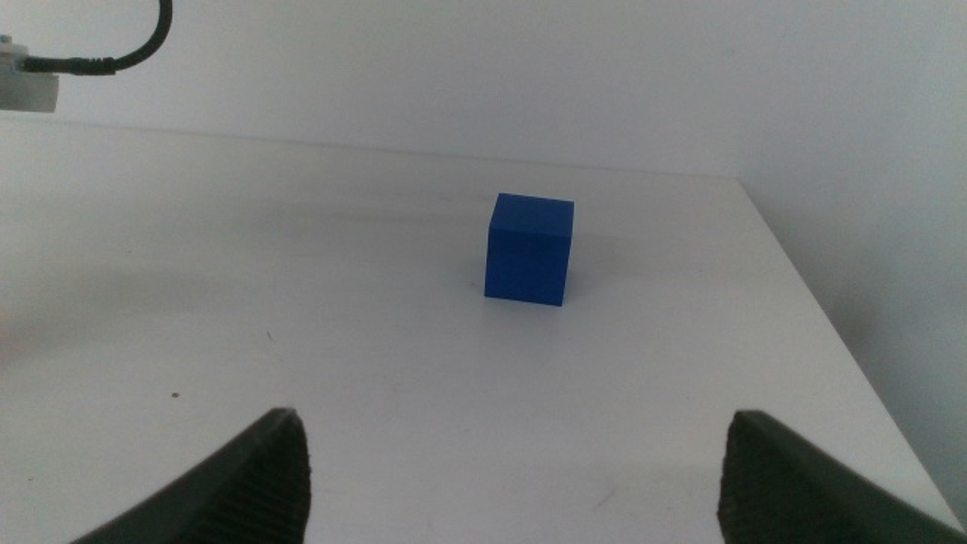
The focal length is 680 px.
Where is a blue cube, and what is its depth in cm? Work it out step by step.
Location: (532, 221)
Edge pixels: (521, 299), (535, 197)
Size in pixels = sqrt((535 - 521)**2 + (299 - 197)**2) = 103 px
True size ~ 6.9 cm
Depth = focal length * true size / size in pixels = 680 * 6.9 / 103 = 45.6 cm
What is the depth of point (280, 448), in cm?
10.1
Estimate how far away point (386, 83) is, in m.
0.622
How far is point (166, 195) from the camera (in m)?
0.534
